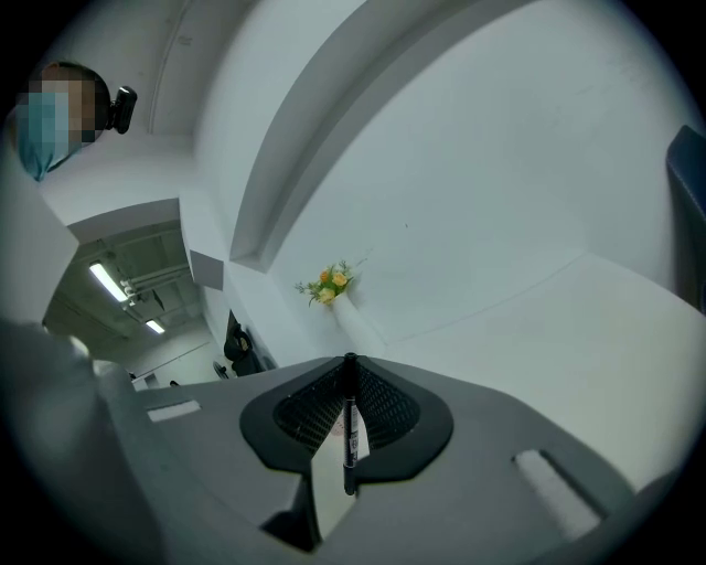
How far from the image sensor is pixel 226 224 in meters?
0.67

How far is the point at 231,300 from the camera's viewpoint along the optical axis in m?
0.90

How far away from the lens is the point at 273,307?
2.727 ft

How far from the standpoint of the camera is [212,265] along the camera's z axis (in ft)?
2.54

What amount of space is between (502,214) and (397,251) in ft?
0.86

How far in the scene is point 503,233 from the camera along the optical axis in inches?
10.88

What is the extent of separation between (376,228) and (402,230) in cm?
7.3

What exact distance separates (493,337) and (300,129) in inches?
29.21

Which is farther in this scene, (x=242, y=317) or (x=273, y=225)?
(x=242, y=317)

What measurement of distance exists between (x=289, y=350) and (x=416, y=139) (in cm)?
95.8

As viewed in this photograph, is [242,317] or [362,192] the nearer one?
[362,192]

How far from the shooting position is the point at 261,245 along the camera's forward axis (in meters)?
0.84

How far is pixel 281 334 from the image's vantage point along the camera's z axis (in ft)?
2.59

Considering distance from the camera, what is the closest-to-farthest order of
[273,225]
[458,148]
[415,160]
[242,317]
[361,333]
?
[458,148] → [415,160] → [361,333] → [273,225] → [242,317]

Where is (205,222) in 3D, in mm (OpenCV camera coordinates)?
(-879, -329, 765)

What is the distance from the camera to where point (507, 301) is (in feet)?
0.98

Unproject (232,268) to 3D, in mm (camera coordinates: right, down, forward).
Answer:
(-657, -49, 780)

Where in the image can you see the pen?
[349,427]
